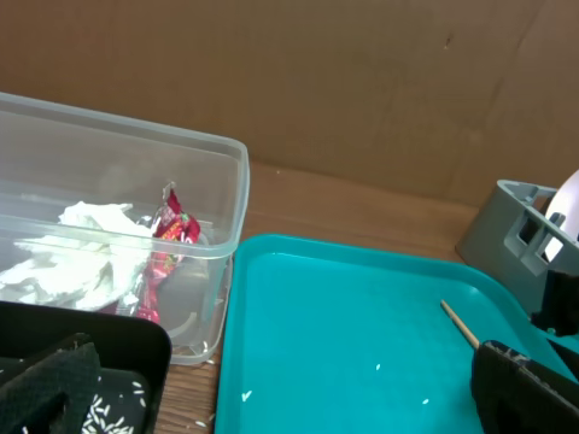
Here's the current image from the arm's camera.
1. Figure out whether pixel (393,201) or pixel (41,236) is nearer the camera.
Pixel (41,236)
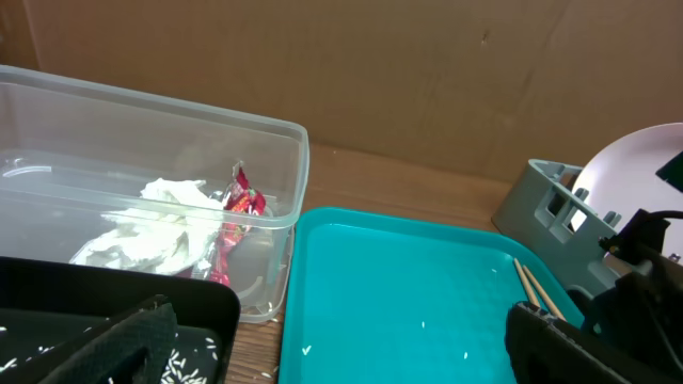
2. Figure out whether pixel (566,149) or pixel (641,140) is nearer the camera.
Pixel (641,140)
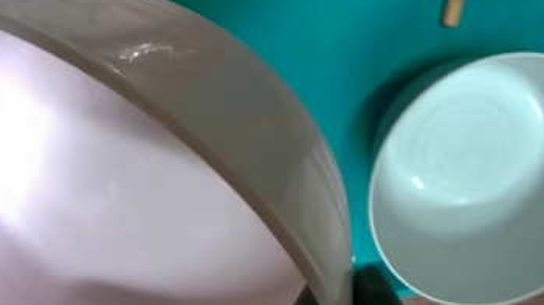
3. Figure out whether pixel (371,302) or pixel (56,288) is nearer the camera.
Pixel (371,302)
